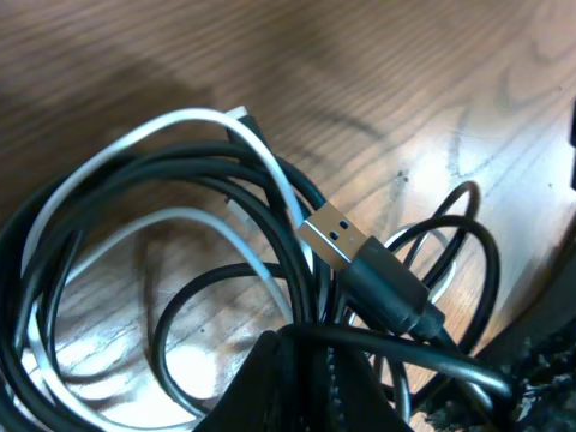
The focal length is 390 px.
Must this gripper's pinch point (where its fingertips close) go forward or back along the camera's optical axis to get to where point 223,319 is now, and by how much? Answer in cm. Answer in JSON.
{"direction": "forward", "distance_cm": 6.8}

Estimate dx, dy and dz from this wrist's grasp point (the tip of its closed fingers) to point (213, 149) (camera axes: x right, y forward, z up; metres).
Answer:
(-0.024, 0.017, 0.053)

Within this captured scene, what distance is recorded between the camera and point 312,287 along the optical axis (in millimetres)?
99

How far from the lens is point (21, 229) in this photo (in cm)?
11.2

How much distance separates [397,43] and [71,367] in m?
0.224

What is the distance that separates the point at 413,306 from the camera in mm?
89

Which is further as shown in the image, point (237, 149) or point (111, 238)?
point (111, 238)

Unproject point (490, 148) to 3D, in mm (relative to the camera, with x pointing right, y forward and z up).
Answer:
(157, 296, 53)

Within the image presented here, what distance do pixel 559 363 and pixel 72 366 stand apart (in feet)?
0.453

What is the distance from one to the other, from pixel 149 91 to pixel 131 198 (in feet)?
0.129

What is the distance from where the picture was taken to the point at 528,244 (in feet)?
1.134

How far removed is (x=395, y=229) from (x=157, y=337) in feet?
0.475

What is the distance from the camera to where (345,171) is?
0.665 ft

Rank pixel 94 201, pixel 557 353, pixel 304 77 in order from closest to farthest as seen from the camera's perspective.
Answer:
pixel 557 353 → pixel 94 201 → pixel 304 77

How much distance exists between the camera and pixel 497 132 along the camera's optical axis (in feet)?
0.992

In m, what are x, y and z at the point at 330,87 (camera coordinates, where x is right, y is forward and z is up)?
(0.022, 0.195, 0.065)

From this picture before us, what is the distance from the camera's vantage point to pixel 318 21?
0.620 ft

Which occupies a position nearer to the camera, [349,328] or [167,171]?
[349,328]

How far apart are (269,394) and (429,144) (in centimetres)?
21.8

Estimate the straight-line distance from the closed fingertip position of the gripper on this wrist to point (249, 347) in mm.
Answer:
82

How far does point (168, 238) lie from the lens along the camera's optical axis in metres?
0.148

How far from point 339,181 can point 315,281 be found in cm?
10.8

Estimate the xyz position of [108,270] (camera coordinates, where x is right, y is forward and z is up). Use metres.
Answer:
(-0.062, 0.136, -0.019)

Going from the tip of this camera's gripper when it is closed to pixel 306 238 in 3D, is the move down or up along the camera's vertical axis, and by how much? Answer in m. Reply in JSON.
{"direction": "up", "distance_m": 0.028}

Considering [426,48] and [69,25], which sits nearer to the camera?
[69,25]

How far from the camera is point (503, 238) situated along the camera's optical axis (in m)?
0.315

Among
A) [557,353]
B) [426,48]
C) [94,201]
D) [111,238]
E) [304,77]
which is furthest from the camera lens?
[426,48]
